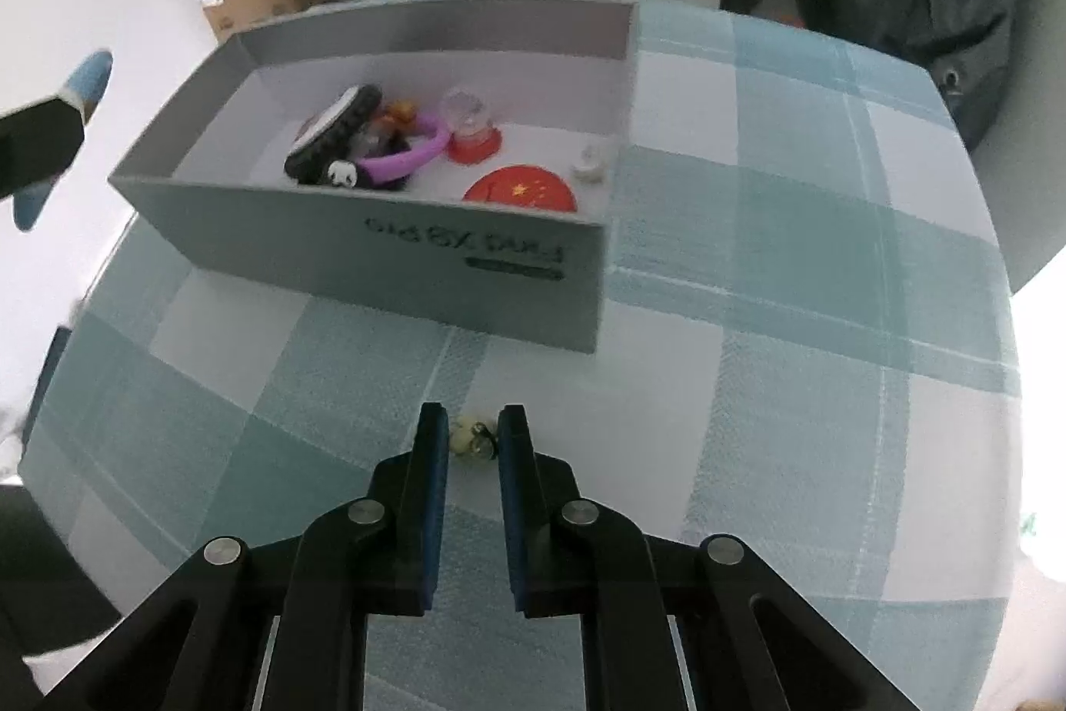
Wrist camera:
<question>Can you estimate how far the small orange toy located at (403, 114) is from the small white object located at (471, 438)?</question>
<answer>My estimate is 5.2 inches.</answer>
